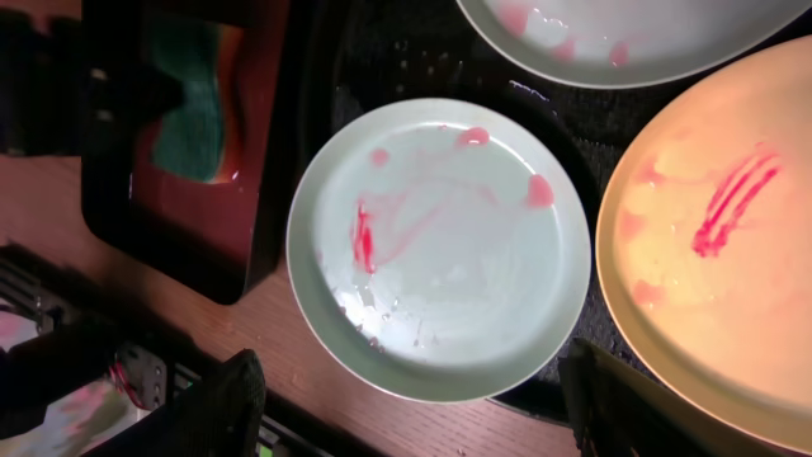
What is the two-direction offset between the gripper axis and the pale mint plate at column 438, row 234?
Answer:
right 0.022 m, down 0.044 m
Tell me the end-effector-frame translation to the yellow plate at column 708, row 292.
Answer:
right 0.164 m, down 0.052 m, forward 0.114 m
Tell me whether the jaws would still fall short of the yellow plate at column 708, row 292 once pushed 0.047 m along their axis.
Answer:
yes
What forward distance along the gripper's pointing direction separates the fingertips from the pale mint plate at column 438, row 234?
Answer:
0.169 m
